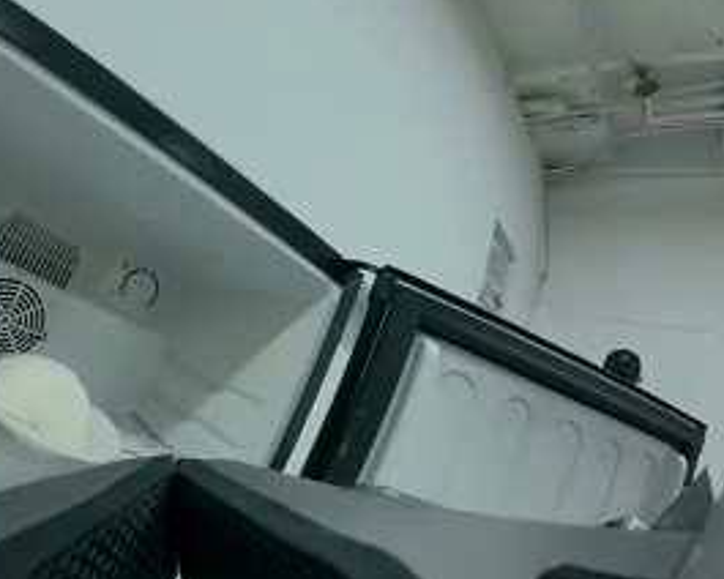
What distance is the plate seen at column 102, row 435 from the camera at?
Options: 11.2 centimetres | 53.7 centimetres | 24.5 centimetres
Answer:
24.5 centimetres
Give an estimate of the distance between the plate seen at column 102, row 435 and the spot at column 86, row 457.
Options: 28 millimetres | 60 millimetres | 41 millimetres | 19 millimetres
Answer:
41 millimetres
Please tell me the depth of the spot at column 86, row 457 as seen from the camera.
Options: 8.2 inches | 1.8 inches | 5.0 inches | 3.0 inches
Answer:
8.2 inches
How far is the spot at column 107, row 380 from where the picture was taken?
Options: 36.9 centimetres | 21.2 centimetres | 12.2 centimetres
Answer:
36.9 centimetres
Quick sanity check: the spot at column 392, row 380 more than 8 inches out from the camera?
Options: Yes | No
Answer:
Yes
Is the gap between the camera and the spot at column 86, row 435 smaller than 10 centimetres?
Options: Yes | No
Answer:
No
